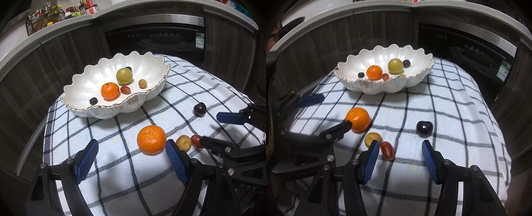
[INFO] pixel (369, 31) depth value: 42.2 centimeters
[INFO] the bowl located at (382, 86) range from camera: 18.6 centimeters
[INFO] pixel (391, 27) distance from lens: 45.6 centimeters
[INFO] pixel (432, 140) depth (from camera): 16.3 centimeters
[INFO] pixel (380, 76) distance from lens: 27.0 centimeters
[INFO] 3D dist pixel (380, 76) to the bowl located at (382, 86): 10.4 centimeters
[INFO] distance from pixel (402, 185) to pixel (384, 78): 24.7 centimeters
